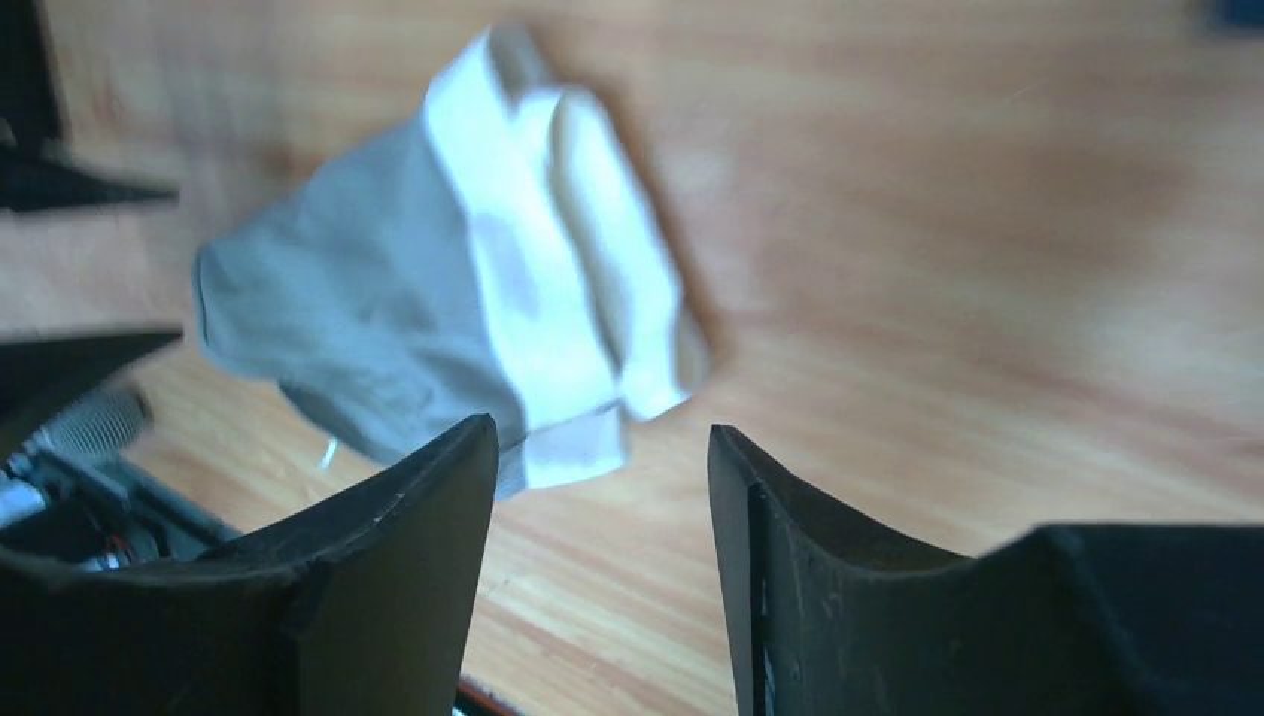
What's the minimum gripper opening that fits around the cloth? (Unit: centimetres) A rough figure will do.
15 centimetres
